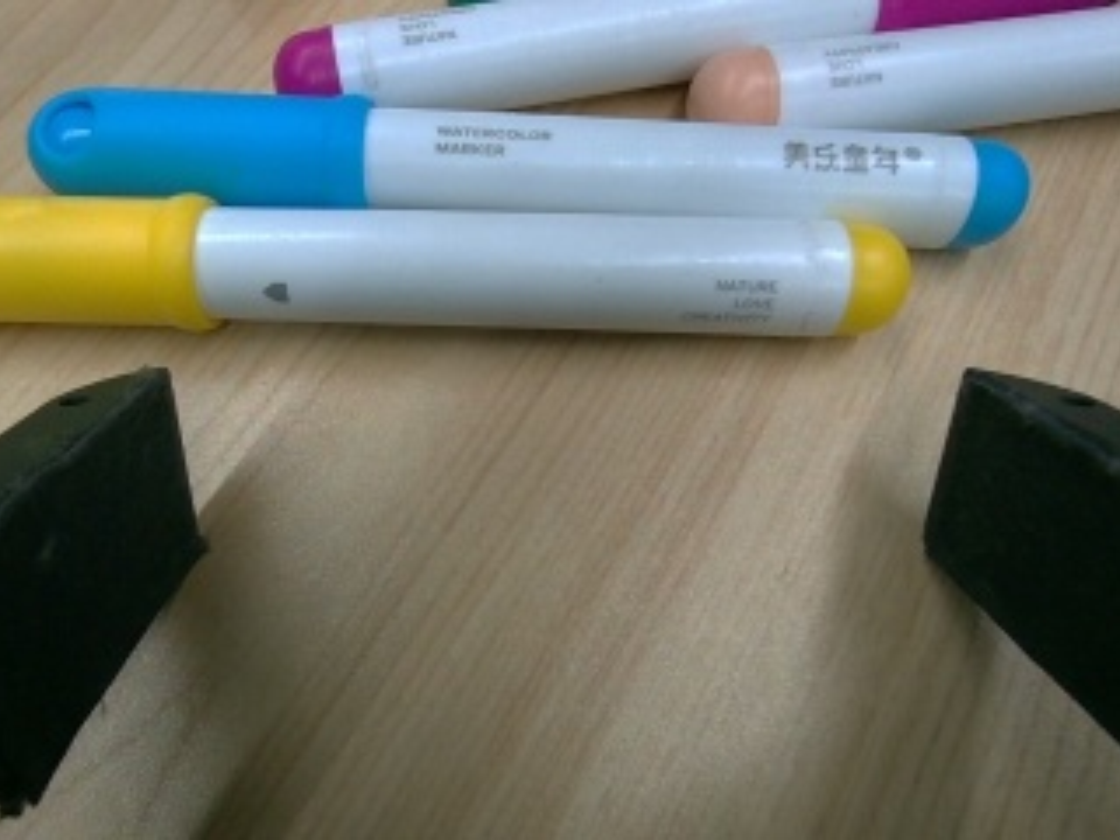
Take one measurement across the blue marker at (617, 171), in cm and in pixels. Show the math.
True size ≈ 13.4 cm
Opposite edges: (29, 136), (1028, 196)
Size in the image = √((1028 - 29)² + (196 - 136)²) = 1001 px
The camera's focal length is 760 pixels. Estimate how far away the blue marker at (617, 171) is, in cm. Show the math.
Distance = focal length × true size / size in the image = 760 × 13.4 / 1001 = 10.2 cm
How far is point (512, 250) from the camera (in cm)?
9.6
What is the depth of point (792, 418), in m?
0.102
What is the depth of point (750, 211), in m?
0.101
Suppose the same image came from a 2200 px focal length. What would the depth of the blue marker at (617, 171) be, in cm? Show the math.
Distance = focal length × true size / size in the image = 2200 × 13.4 / 1001 = 29.5 cm
